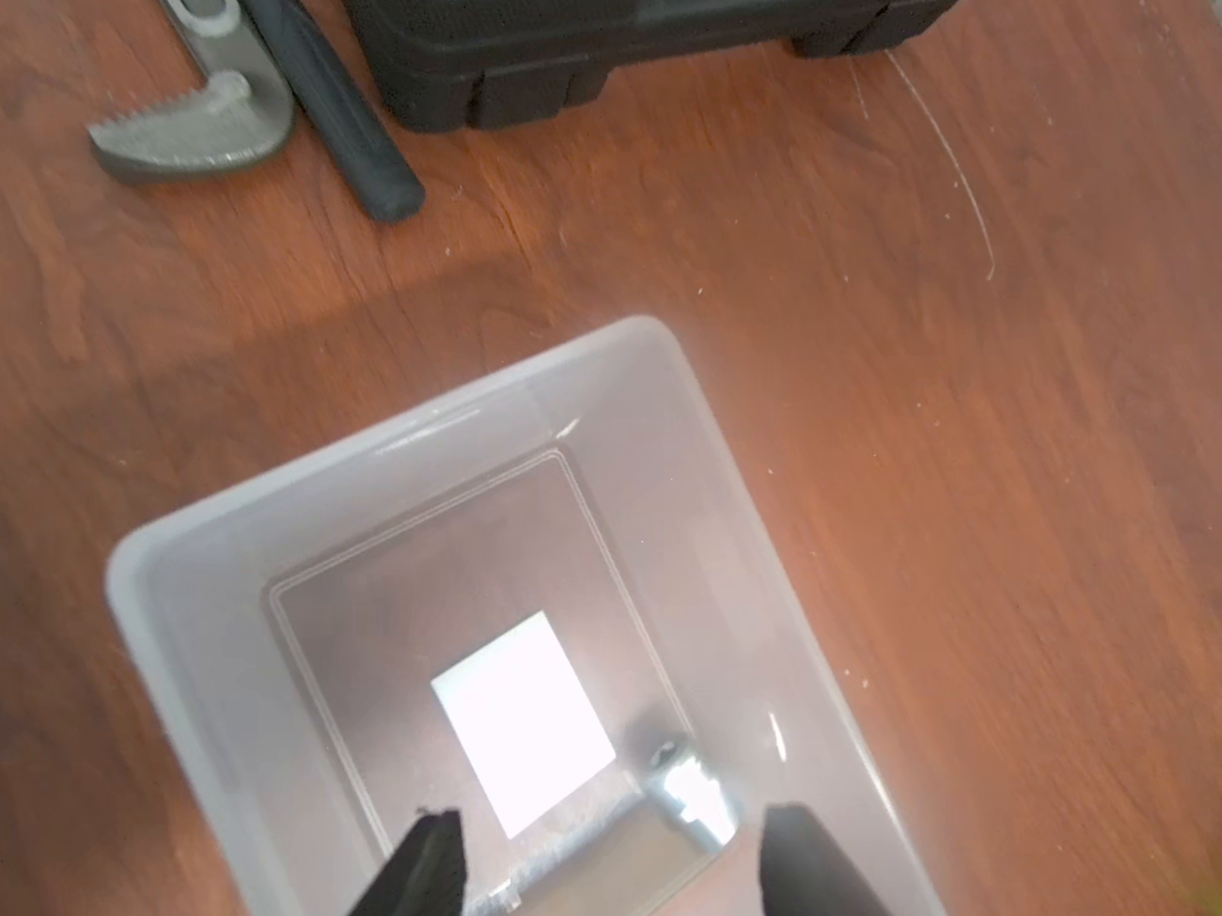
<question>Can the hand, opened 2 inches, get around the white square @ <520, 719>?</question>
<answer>Yes.</answer>
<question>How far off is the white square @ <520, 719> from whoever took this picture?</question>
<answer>Roughly 7.4 inches.</answer>
